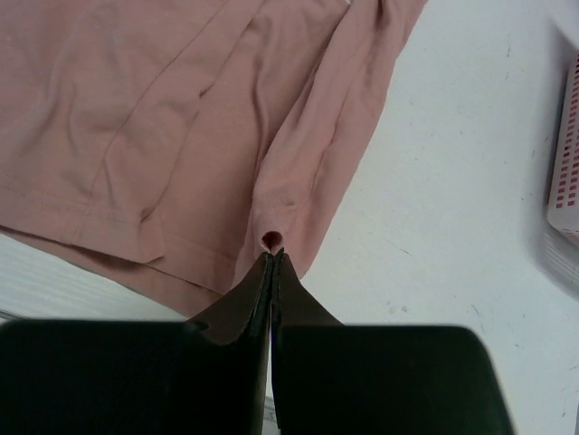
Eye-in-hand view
Say the depth of the spot at pixel <438, 159>. The camera is separated from the spot at pixel <438, 159> by 367 mm.
I want to know how far the spot at pixel <194, 102> is from the camera. In this image, the depth of the spot at pixel <194, 102> is roughly 249 mm.
I want the one farther from the camera, the spot at pixel <312, 91> or the spot at pixel <75, 170>. Comparing how far the spot at pixel <312, 91> and the spot at pixel <75, 170> are from the camera, the farther is the spot at pixel <312, 91>.
How far is the spot at pixel <194, 102> located from the spot at pixel <75, 170>? The estimated distance from the spot at pixel <75, 170> to the spot at pixel <194, 102> is 90 mm.
What distance separates the spot at pixel <294, 308> from the camera? The distance between the lens and the spot at pixel <294, 308> is 88 mm.
How far apart are the spot at pixel <438, 159> and the spot at pixel <312, 91> in real space, point to point? The actual distance between the spot at pixel <438, 159> and the spot at pixel <312, 91> is close to 170 mm.
At what distance from the camera does the spot at pixel <312, 290> appear? The distance from the camera to the spot at pixel <312, 290> is 284 mm.
